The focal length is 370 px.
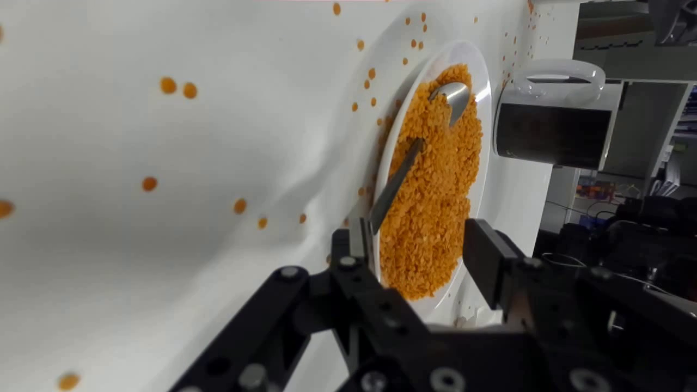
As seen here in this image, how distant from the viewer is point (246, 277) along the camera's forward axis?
5.46 inches

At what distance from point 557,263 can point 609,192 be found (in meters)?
1.18

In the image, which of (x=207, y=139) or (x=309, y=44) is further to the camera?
(x=309, y=44)

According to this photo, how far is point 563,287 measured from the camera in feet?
0.34

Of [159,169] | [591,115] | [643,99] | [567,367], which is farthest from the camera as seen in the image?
[643,99]

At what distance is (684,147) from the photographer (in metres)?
2.31

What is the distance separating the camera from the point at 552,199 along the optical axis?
2.53 m

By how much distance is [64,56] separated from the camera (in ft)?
0.26

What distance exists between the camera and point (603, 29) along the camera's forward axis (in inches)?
94.41

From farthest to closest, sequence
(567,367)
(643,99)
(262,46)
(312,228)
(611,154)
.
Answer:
(611,154)
(643,99)
(312,228)
(262,46)
(567,367)

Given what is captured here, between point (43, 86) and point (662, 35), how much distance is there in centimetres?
164.7

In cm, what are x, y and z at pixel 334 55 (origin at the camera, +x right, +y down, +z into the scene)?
(-0.4, -5.8, 15.4)

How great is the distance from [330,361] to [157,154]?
0.490 feet

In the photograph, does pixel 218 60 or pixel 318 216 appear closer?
pixel 218 60

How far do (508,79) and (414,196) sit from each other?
25.0 centimetres

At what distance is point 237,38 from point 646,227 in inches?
82.92

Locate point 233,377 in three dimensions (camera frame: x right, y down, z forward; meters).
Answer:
(-0.022, 0.037, 0.076)

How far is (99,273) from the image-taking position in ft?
0.31

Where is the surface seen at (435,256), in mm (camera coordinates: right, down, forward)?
(68, 45, 274)

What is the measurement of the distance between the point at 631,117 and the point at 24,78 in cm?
294.7

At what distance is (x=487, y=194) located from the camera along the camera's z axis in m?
0.42

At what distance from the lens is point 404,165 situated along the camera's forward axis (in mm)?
191

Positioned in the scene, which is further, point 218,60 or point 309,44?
point 309,44
